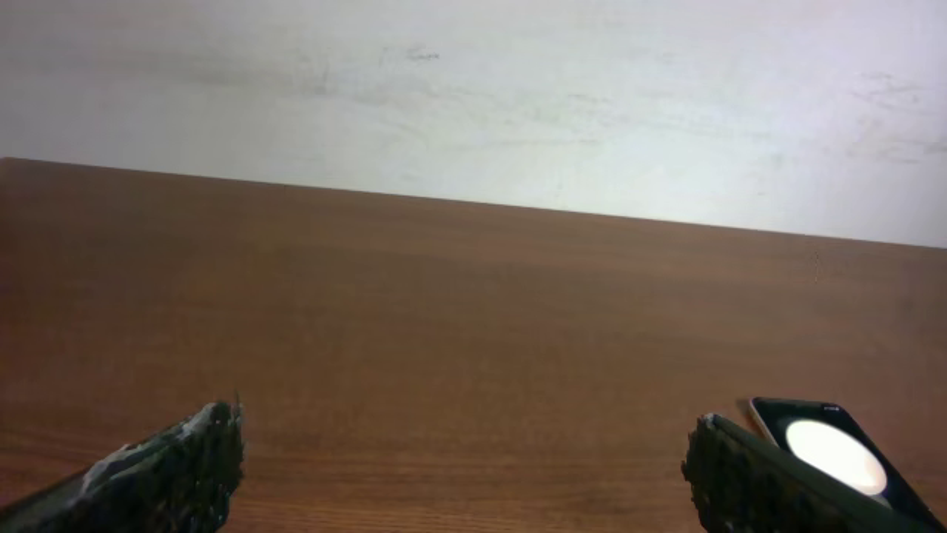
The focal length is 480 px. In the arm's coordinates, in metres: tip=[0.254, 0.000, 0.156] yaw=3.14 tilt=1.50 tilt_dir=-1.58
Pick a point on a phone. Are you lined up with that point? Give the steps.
Phone: at (810, 428)
Going straight down, the gripper lands: below the image
Error right in the image ≈ 0.256 m
Error up in the image ≈ 0.168 m
Image right, in the arm's axes = (cos(yaw), sin(yaw)) = (cos(3.14), sin(3.14)) = (-1.000, 0.002)
Image up, in the arm's axes = (-sin(yaw), cos(yaw)) = (-0.002, -1.000)
Move = error right · image right + error up · image up = 0.256 · (-1.000, 0.002) + 0.168 · (-0.002, -1.000) = (-0.256, -0.167) m
Goal = tip + move = (0.254, 0.000) + (-0.256, -0.167) = (-0.002, -0.167) m
Length of the move = √((-0.256)² + (-0.167)²) = 0.306 m
Lined up (within 0.02 m)? 0.306 ≥ 0.02, so no
